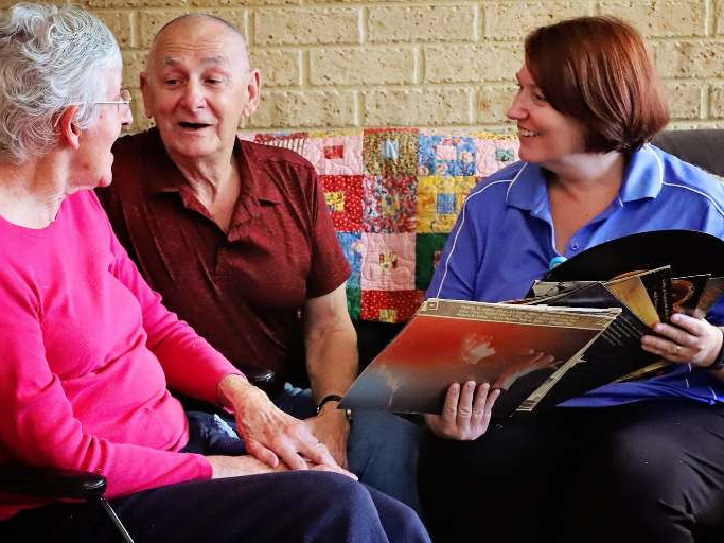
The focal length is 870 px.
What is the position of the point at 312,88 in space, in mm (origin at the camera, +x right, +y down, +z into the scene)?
(-140, -517, 2473)

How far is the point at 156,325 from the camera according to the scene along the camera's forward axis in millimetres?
1582

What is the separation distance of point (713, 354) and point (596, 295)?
32 cm

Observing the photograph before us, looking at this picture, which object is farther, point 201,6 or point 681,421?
point 201,6

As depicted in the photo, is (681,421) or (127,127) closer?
(681,421)

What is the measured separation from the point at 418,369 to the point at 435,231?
2.68 feet

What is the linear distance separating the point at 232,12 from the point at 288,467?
1.49 m

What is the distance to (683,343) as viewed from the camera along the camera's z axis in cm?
132

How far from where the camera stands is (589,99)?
154 cm

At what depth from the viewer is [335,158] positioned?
213 cm

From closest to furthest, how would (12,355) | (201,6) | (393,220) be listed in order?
1. (12,355)
2. (393,220)
3. (201,6)

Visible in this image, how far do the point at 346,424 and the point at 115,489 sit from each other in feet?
1.90

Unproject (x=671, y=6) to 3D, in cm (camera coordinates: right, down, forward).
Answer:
(85, -73, 235)

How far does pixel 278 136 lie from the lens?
7.19 feet

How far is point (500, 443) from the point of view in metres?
1.54

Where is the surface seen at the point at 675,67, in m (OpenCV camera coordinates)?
(0.88, -0.57, 2.38)

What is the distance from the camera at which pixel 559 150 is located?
5.23 feet

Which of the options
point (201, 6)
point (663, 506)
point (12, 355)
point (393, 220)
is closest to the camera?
point (12, 355)

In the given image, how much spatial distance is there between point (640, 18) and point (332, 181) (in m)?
1.00

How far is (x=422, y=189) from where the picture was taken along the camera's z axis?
6.87 feet

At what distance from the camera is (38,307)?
47.4 inches

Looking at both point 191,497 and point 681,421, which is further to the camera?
point 681,421

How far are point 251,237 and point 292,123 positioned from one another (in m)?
0.80
